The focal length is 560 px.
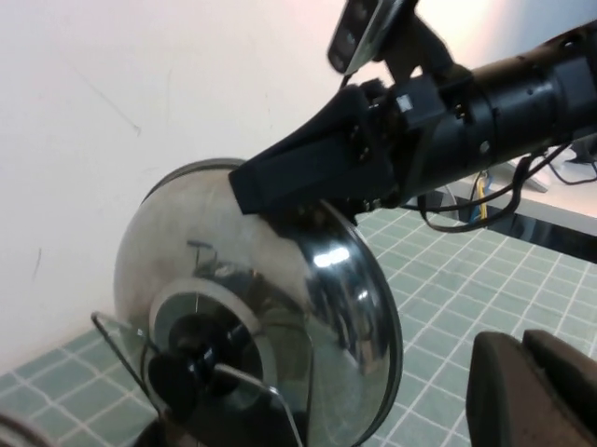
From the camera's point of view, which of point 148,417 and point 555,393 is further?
point 148,417

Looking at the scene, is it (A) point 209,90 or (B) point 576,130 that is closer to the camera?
(B) point 576,130

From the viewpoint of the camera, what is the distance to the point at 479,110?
0.28 metres

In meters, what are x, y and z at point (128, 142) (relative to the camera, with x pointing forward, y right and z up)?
(0.537, -0.158, 0.084)

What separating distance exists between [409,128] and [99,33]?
0.34 metres

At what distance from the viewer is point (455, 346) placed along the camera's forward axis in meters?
0.62

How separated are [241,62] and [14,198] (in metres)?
0.28

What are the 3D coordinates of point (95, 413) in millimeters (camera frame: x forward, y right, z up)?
(503, -176, -162)

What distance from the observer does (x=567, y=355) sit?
0.10 metres

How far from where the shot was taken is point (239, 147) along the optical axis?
2.151 feet

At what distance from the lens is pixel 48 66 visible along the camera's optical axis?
460mm

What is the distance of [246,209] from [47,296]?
32.1 cm

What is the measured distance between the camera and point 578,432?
76mm

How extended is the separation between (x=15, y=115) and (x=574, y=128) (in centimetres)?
40.3

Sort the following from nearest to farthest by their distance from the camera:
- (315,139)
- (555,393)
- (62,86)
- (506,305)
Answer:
(555,393)
(315,139)
(62,86)
(506,305)

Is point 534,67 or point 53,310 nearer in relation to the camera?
point 534,67

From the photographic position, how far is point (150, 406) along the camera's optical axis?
0.52 meters

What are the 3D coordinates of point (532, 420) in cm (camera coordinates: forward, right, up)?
(7.9, 3.3, -2.6)

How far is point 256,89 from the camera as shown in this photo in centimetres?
64.9

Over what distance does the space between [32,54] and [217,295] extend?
0.901ft

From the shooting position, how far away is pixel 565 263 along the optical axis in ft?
2.77

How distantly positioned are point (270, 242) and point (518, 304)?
52.3cm

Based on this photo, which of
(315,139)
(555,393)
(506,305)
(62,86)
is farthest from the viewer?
(506,305)
